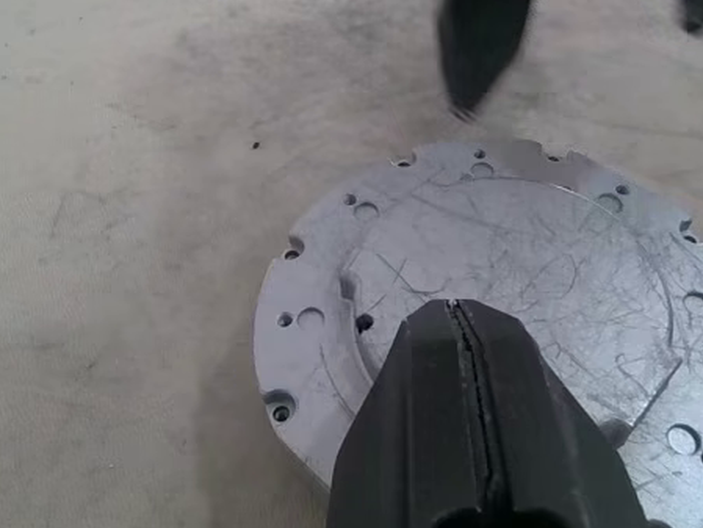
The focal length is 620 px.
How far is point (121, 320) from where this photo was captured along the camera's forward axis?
148 millimetres

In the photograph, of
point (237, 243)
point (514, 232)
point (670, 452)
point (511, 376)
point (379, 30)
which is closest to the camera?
point (511, 376)

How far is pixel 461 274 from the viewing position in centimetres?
11.5

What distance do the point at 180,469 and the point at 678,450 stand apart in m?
0.093

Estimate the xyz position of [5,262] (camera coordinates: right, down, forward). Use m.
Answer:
(-0.086, 0.000, 0.158)

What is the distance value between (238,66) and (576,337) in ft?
0.457

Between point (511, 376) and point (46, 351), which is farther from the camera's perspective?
point (46, 351)

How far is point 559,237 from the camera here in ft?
0.390

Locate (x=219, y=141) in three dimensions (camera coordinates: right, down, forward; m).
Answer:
(-0.037, -0.035, 0.180)

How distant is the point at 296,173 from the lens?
171 millimetres

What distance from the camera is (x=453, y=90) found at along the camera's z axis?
16.0cm

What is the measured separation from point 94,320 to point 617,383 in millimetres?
114

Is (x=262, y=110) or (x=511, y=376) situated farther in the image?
(x=262, y=110)

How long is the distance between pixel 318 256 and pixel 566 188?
5.3cm

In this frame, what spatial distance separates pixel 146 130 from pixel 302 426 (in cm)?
11.6

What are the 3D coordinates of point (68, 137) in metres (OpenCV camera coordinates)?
(-0.081, -0.036, 0.182)

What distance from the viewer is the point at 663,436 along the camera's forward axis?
96mm

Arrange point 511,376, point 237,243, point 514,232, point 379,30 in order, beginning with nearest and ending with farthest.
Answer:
point 511,376, point 514,232, point 237,243, point 379,30

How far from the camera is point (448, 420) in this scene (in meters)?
0.064

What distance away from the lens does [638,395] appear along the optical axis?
99mm

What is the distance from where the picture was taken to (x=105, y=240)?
0.530 feet

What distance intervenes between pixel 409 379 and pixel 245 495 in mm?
66

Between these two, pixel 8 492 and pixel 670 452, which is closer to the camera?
pixel 670 452
